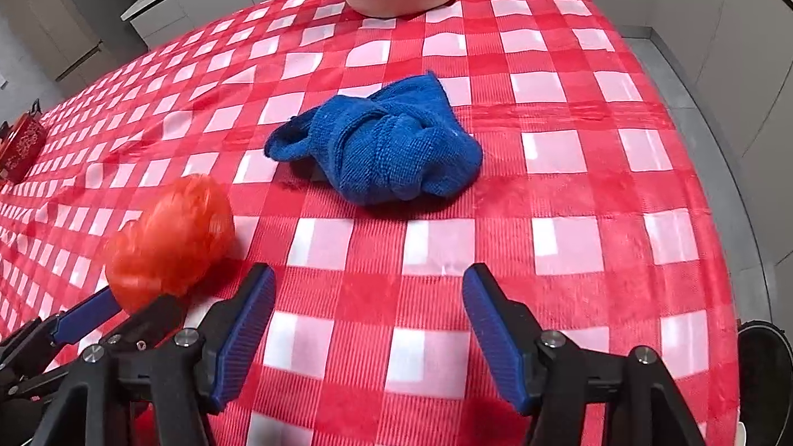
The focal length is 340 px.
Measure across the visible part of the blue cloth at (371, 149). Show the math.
True size ≈ 5.8 cm
Endpoints: (359, 96), (385, 203)
Apparent size = √((385 - 359)² + (203 - 96)²) = 110 px
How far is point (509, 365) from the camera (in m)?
0.07
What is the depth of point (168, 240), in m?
0.15
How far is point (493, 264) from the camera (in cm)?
14.7
